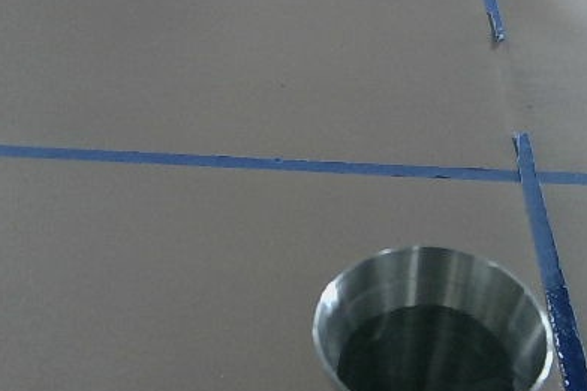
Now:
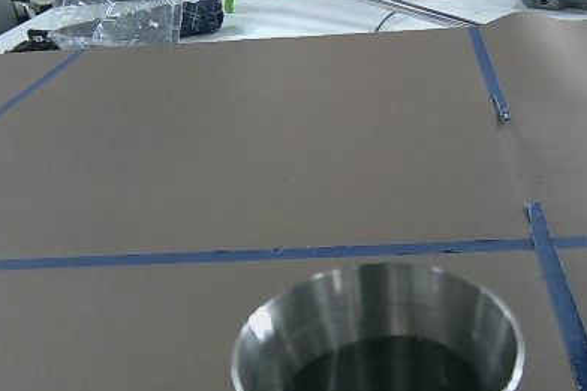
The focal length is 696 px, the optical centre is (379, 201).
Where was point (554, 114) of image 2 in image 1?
[547, 39]
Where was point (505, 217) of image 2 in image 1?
[495, 147]
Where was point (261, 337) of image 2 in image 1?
[329, 309]
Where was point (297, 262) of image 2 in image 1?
[297, 175]
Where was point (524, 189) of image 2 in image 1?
[514, 118]
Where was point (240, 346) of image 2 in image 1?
[318, 319]
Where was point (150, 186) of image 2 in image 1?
[148, 78]
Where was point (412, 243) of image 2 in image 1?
[407, 165]
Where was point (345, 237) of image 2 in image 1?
[343, 153]
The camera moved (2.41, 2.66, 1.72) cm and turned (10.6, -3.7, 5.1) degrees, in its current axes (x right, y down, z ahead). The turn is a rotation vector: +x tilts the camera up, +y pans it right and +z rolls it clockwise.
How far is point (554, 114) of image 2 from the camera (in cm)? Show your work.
Same point in image 1: (547, 39)
Lens distortion: small
Without the rotation = (547, 39) rotated by (-10.6, 3.7, -5.1) degrees = (581, 153)
Disparity in y = 153 − 114 = 39 px
Pixels from centre = 153 − 201 = -48 px
Depth = (focal length × move down − pixels from centre × move ahead) ÷ disparity = (696 × 2.66 − (-48) × 1.72) ÷ 39 = (1851.36 − (-82.56)) ÷ 39 = 1933.92 ÷ 39 = 49.6 cm
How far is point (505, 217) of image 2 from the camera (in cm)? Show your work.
Same point in image 1: (495, 147)
Lens distortion: small
Without the rotation = (495, 147) rotated by (-10.6, 3.7, -5.1) degrees = (542, 264)
Disparity in y = 264 − 217 = 47 px
Pixels from centre = 264 − 201 = 63 px
Depth = (focal length × move down − pixels from centre × move ahead) ÷ disparity = (696 × 2.66 − 63 × 1.72) ÷ 47 = (1851.36 − 108.36) ÷ 47 = 1743 ÷ 47 = 37.1 cm
